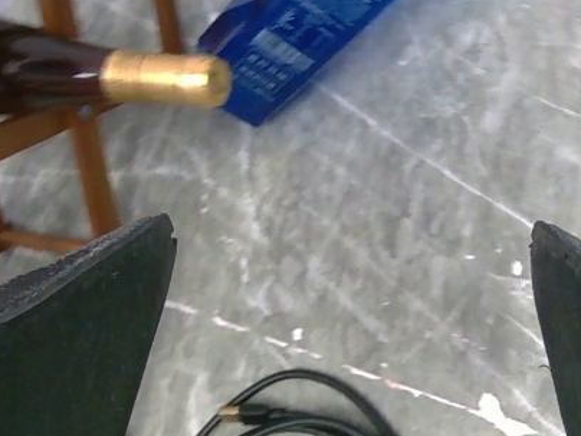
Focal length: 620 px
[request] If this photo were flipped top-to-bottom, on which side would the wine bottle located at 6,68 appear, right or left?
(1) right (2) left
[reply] 2
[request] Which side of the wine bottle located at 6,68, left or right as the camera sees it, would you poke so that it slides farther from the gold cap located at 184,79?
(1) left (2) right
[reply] 2
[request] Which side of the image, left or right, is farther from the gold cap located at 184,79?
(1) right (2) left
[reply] 1
